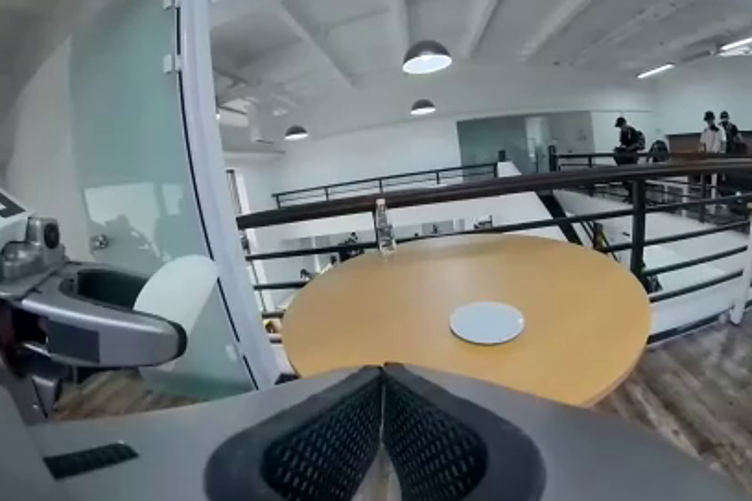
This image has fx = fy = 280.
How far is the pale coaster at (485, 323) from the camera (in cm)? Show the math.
Actual size ≈ 15.2 cm
Opposite edges: (450, 324), (524, 324)
Size in the image = 524 − 450 = 74 px
Depth = focal length × actual size ÷ size in the image = 280 × 15.2 ÷ 74 = 57.5 cm
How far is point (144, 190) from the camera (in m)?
1.070
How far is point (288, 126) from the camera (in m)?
6.499
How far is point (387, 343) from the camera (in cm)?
54.4
